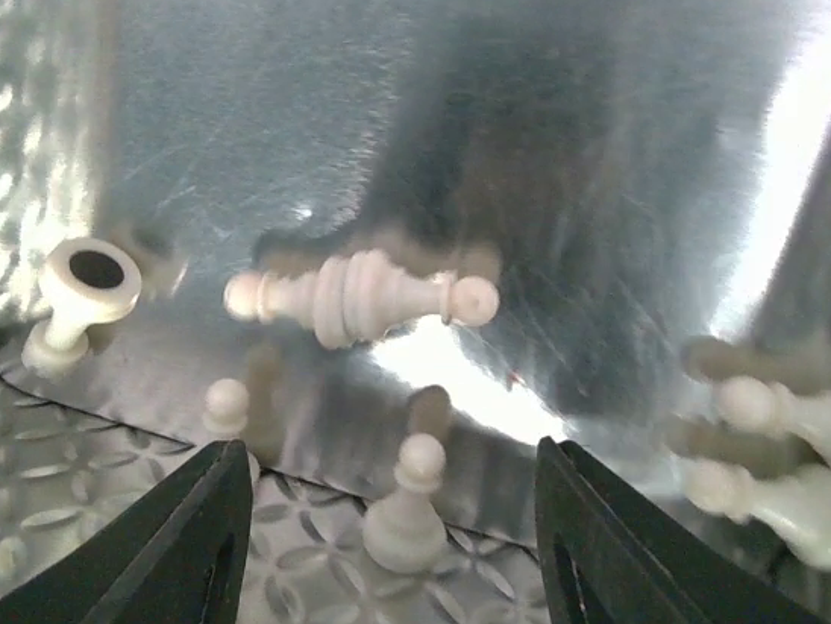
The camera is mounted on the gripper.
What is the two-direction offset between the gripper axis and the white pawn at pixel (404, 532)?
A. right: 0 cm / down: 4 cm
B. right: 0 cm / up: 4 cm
A. right: 0 cm / down: 4 cm

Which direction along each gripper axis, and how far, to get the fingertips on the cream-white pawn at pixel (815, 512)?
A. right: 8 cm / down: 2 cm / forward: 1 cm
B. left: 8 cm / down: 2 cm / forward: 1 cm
A. right: 8 cm / down: 2 cm / forward: 1 cm

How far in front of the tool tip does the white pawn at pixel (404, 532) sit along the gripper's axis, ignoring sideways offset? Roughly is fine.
2 cm

